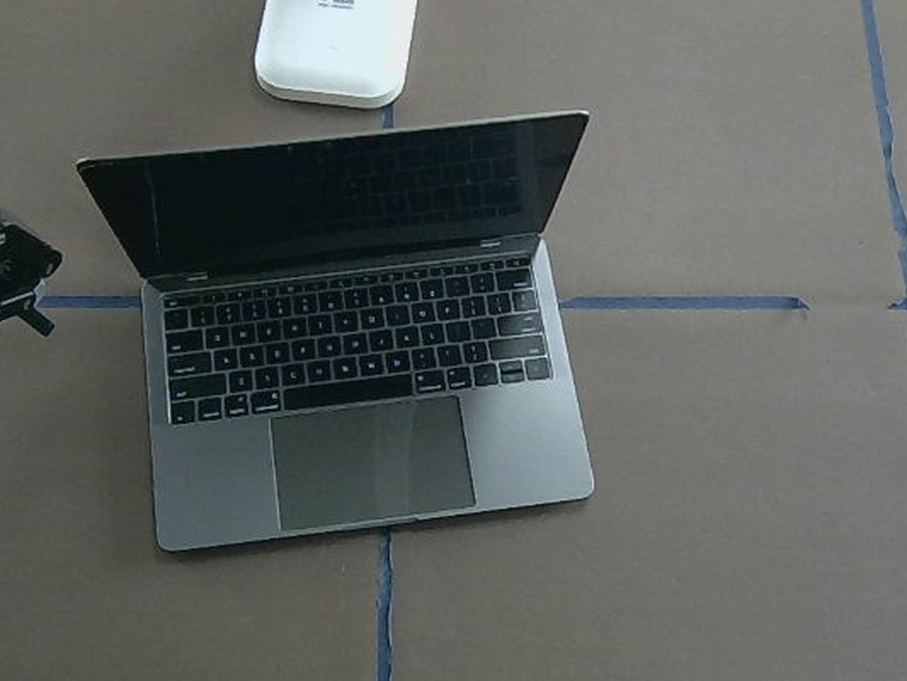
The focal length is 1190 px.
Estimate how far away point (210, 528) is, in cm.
82.7
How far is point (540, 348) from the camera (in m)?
0.875
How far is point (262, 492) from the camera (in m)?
0.830
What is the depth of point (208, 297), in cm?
89.0
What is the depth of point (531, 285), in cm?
89.4
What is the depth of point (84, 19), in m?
0.985
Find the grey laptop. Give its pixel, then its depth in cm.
(250, 263), 89.5 cm
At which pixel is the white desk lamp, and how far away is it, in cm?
(337, 21), 96.5 cm
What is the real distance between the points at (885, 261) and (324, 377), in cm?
43.9
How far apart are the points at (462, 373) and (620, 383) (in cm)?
11.8
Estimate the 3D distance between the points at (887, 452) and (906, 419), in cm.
2.8
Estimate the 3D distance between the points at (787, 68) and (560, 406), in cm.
36.6
